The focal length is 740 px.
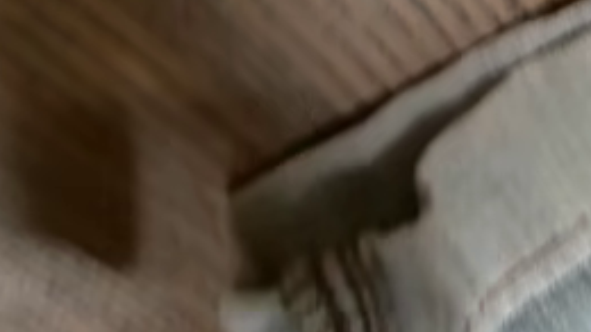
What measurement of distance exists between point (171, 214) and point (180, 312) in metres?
0.02

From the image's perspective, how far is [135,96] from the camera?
0.346 ft

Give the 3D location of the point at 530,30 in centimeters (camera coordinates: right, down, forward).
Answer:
(3.7, -2.1, 11.3)

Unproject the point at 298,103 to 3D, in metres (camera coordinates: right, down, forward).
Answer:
(0.001, -0.009, 0.111)

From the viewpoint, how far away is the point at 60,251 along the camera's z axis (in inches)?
4.41

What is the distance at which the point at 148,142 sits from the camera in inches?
4.27

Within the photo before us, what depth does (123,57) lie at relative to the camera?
0.338ft

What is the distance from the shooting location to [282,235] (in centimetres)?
11.7

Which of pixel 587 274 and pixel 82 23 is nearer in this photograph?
pixel 82 23

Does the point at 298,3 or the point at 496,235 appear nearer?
the point at 298,3

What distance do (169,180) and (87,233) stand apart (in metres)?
0.01

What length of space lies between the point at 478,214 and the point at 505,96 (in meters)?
0.02

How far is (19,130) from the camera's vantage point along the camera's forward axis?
104mm

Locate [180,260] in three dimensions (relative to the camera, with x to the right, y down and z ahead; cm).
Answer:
(-1.8, 1.5, 11.7)

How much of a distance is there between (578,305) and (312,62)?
0.07m

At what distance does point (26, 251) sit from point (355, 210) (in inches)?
1.98

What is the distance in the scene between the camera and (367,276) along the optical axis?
119mm

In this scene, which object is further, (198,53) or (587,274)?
(587,274)

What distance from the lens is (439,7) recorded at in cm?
10.9

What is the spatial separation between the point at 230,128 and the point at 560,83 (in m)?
0.05

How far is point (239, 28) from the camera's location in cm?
10.5
